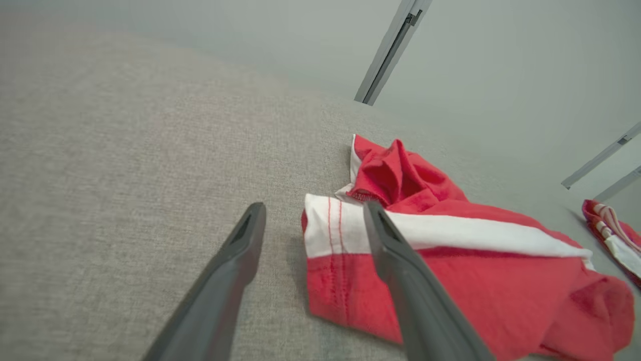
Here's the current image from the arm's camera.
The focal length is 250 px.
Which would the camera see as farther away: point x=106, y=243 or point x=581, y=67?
point x=581, y=67
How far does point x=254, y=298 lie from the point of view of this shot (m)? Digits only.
0.119
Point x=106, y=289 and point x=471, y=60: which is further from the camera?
point x=471, y=60
